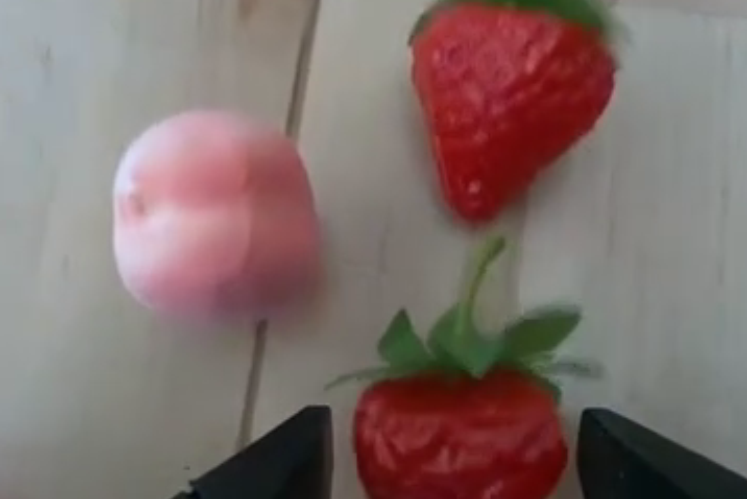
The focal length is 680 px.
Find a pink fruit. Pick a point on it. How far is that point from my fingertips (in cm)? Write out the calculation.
Where the fingertips would meet: pixel (458, 436), depth ≈ 11.0 cm
Pink fruit: pixel (218, 216), depth ≈ 10.0 cm
Forward = object depth - fingertip depth = 10.0 - 11.0 = -1.0 cm
Right of the fingertips ≈ -3.6 cm
Down from the fingertips ≈ -3.4 cm
Total distance = √(forward² + right² + down²) = √((-1.0)² + (-3.6)² + (-3.4)²) = 5.1 cm
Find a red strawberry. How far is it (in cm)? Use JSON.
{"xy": [458, 464], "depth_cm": 8.8}
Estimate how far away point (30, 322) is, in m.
0.123
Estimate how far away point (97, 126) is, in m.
0.128
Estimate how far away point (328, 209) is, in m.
0.125
